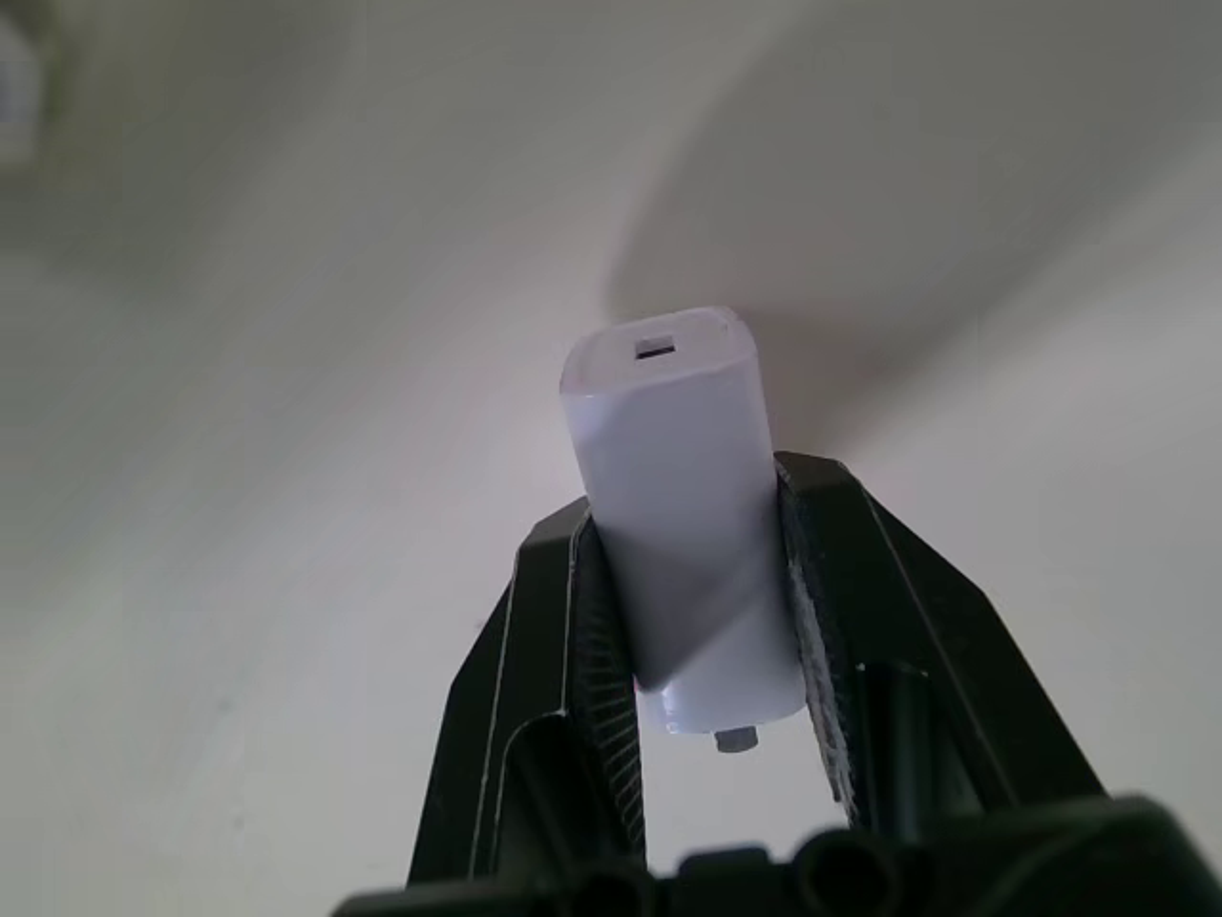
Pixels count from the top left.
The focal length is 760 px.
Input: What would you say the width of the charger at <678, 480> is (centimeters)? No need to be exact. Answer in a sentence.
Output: In reality, the charger at <678, 480> is 2 centimeters wide.
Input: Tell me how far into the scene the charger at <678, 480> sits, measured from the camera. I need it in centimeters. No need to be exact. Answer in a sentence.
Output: Seen from the camera, the charger at <678, 480> lies at a depth of 8 centimeters.
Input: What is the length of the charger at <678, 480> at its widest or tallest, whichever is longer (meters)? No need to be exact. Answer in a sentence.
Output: The overall length of the charger at <678, 480> works out to 0.05 meters.
